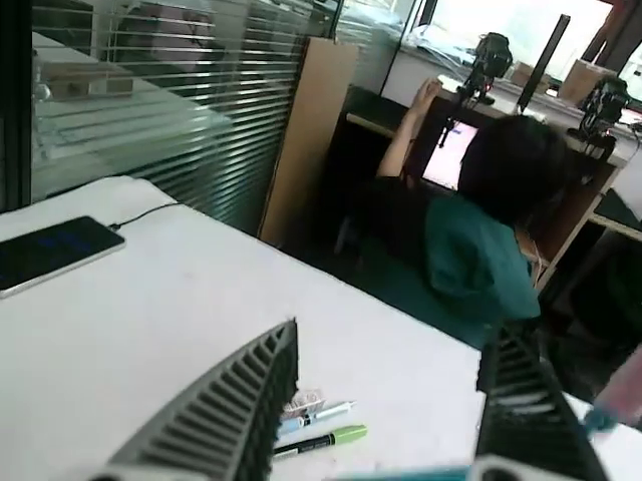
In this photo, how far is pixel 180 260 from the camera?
0.60 meters

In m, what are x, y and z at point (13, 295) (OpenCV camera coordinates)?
(-0.320, 0.055, 0.471)

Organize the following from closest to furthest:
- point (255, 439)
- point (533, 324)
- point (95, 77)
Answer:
point (255, 439) → point (95, 77) → point (533, 324)

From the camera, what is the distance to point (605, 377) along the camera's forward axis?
78.64 inches

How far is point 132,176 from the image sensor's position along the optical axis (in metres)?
0.80

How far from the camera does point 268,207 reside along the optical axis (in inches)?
51.38

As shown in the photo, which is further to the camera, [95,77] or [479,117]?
[479,117]

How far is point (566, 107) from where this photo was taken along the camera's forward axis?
1.80 meters

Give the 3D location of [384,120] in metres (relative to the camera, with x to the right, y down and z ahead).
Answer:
(0.234, -0.454, 1.689)

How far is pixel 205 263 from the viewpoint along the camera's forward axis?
0.62m

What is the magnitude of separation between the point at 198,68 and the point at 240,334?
53.3cm

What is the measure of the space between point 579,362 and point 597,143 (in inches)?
50.89

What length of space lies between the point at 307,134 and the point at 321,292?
0.80 meters

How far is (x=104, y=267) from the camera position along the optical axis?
1.805 ft

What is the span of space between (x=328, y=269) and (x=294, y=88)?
2.643ft

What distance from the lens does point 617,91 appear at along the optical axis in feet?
3.57

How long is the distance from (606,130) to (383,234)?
2.095ft

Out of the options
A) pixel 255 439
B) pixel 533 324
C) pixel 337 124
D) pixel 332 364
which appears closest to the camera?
pixel 255 439

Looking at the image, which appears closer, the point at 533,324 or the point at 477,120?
the point at 477,120

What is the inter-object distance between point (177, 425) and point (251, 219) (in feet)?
3.99

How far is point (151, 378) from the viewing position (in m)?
0.44

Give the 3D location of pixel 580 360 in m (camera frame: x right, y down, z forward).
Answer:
(1.177, 0.538, 2.070)

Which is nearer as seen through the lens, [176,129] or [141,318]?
[141,318]
